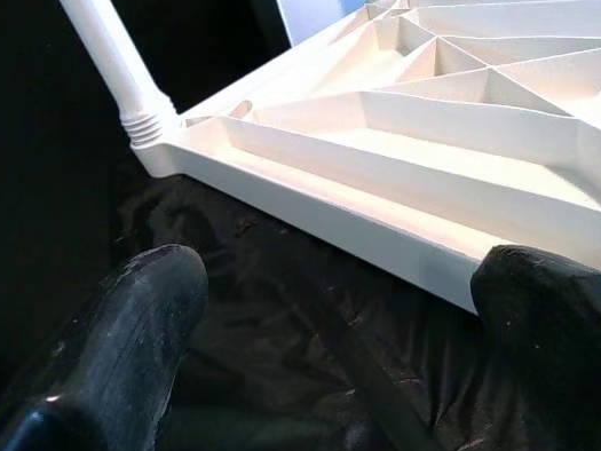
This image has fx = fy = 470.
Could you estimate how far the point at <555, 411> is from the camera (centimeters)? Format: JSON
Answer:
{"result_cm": 7.3}
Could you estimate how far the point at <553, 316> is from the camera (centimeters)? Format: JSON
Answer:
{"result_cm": 7.3}
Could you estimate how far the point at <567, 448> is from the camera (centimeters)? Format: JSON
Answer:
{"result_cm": 7.0}
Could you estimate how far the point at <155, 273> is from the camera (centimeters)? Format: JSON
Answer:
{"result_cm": 7.9}
